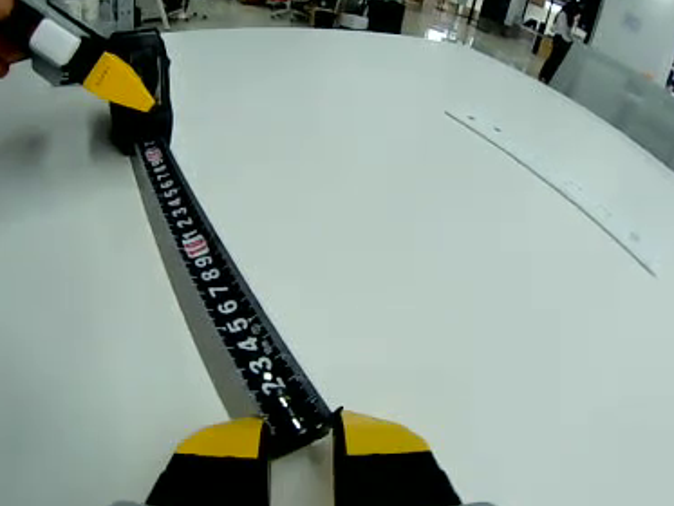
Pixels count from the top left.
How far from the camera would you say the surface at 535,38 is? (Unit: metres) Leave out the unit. 4.624
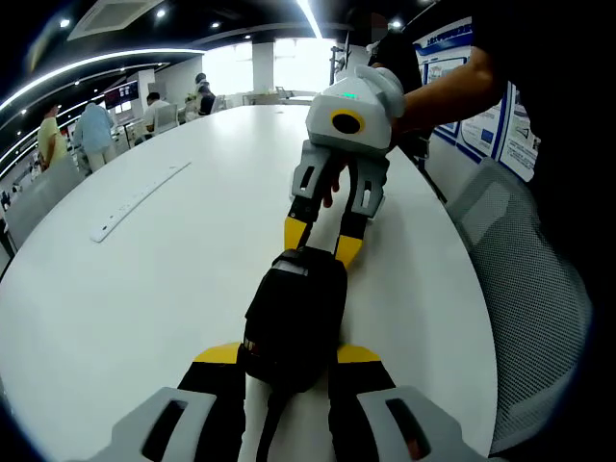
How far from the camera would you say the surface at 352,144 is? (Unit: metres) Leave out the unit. 0.152
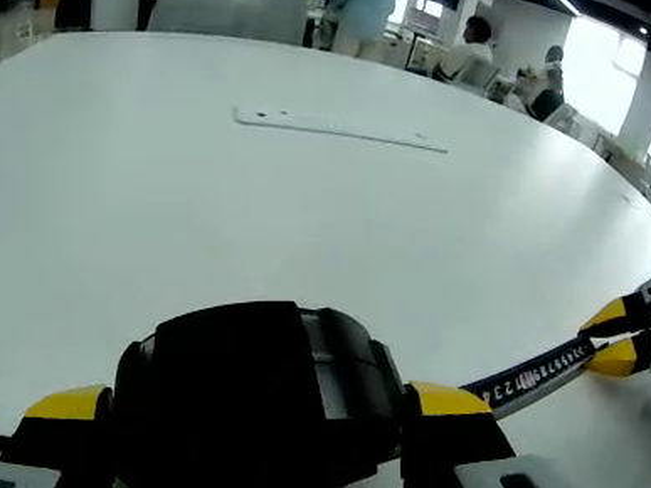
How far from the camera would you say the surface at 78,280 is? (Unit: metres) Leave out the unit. 0.159
